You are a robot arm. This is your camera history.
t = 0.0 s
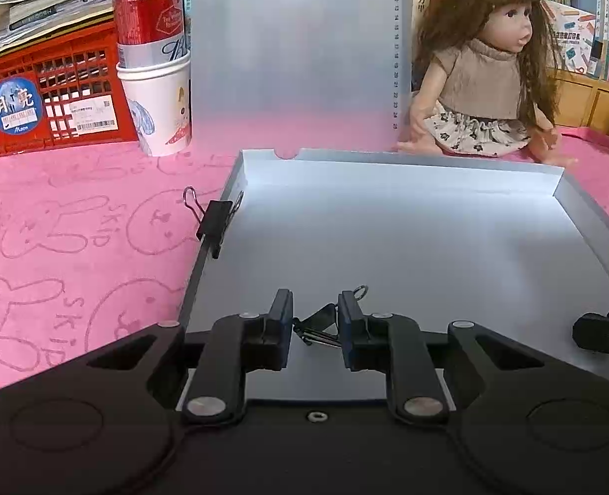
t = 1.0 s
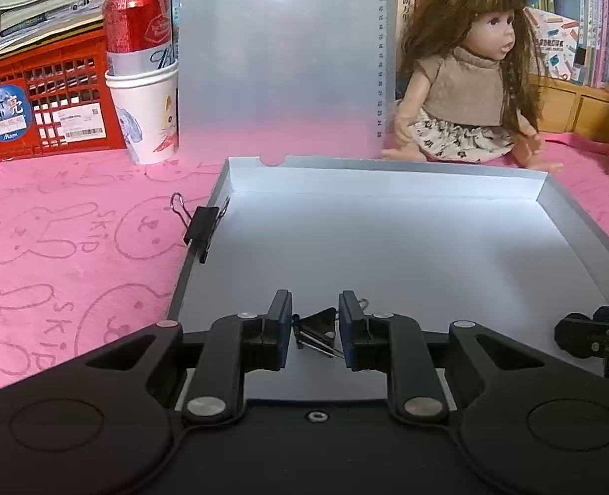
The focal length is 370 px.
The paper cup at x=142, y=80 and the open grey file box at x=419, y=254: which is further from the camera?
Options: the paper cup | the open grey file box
the paper cup
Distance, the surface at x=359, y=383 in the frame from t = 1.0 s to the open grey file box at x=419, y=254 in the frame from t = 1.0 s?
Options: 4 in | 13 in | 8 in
4 in
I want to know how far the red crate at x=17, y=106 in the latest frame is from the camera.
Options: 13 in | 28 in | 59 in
13 in
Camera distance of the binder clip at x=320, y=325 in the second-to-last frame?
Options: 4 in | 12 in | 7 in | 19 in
7 in
